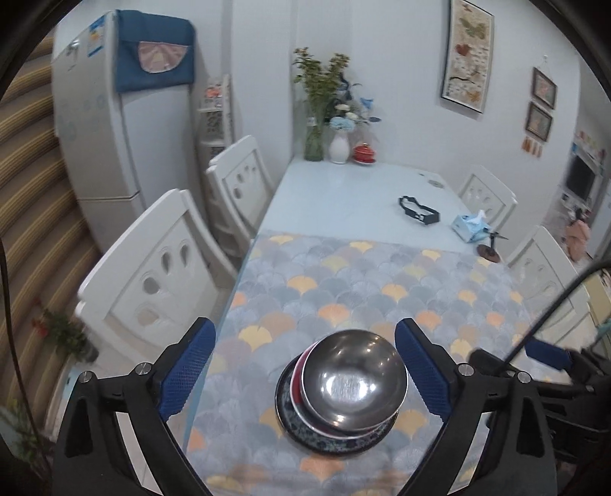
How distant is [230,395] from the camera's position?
0.29m

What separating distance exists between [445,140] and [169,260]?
4.235 feet

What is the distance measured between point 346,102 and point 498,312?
0.99 meters

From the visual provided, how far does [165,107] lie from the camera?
30.27 inches

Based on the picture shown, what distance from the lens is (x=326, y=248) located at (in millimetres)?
549

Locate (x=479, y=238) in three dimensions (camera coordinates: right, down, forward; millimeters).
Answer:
(588, -55, 621)

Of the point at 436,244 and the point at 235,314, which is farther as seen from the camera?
the point at 436,244

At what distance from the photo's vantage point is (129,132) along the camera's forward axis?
617 mm

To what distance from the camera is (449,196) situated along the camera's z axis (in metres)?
0.87

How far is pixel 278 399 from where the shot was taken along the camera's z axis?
27.6 centimetres

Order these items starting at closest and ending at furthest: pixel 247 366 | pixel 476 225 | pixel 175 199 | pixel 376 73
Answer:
pixel 247 366, pixel 175 199, pixel 476 225, pixel 376 73

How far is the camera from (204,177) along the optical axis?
3.804 ft

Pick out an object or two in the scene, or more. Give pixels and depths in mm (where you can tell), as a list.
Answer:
- red plate [296, 378]
- steel bowl [355, 382]: 224 mm
- dark blue patterned plate [290, 416]: 260 mm
- fridge [115, 126]

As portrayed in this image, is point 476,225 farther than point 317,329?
Yes

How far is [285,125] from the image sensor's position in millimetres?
867

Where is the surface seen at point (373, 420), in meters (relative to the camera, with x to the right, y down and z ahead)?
(0.072, 0.168, 0.187)

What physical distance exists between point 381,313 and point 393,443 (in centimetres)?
24.2

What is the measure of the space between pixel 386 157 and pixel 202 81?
103.1 centimetres
